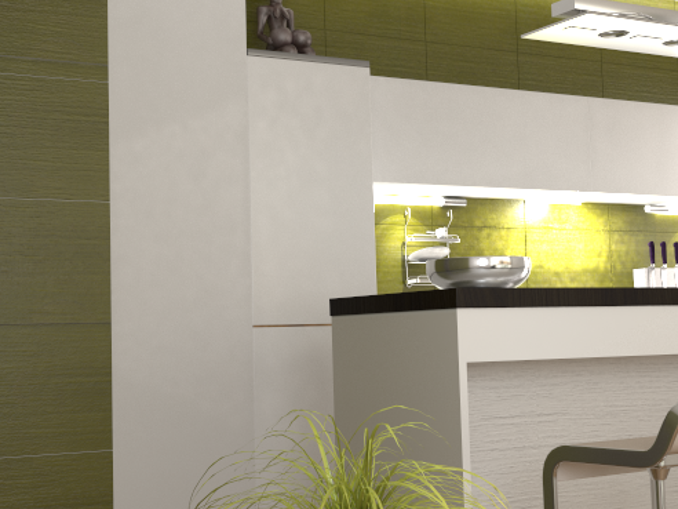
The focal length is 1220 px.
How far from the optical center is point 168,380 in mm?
4226

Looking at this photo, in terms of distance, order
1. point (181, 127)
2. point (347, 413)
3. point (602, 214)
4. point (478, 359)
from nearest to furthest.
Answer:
point (478, 359), point (347, 413), point (181, 127), point (602, 214)

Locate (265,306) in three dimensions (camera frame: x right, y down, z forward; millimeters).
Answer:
(-268, 190, 4441)

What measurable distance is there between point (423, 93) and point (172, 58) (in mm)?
1180

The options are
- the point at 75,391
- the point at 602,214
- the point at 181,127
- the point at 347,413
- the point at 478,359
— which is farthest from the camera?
the point at 602,214

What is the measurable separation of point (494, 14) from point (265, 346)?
2157 mm

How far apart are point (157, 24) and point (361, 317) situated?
1.41 metres

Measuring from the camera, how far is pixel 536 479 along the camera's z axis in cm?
356

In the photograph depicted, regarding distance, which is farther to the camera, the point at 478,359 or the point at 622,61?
the point at 622,61

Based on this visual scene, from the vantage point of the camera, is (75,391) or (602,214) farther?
(602,214)

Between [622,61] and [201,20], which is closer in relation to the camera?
[201,20]

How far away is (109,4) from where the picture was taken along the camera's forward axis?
4.21 meters

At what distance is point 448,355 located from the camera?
10.6 ft

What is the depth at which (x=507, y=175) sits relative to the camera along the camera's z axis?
5.23 m

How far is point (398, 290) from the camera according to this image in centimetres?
530

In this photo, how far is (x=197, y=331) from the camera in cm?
429

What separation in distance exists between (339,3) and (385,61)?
12.7 inches

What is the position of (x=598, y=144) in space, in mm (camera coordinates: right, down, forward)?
(1165, -496, 5504)

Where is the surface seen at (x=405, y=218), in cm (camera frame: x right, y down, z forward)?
(29, -16, 534)

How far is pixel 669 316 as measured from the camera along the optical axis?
3598mm

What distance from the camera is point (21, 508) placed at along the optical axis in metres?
3.93

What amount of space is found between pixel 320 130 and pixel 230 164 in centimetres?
41

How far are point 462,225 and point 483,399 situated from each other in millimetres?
2087
